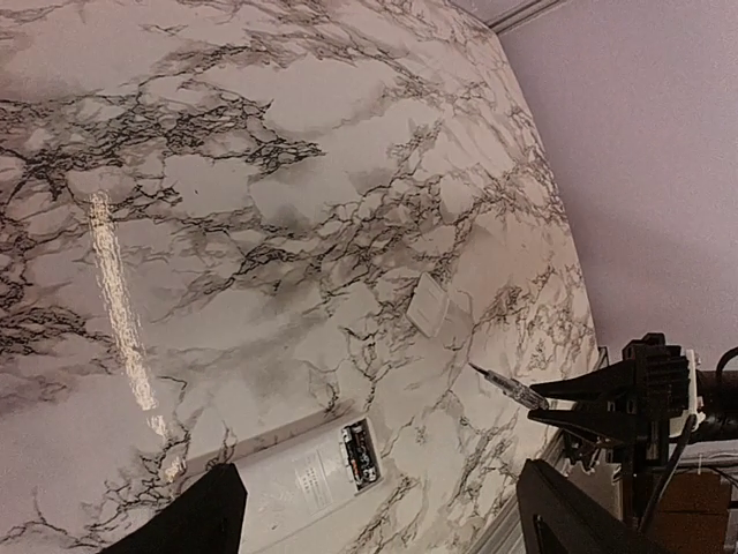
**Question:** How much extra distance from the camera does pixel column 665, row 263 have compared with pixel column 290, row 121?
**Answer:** 0.323m

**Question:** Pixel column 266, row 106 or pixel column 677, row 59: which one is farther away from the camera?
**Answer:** pixel column 677, row 59

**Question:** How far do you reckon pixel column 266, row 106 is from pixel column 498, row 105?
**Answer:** 0.436m

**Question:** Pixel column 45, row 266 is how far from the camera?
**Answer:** 0.144m

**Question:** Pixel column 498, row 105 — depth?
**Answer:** 0.556m

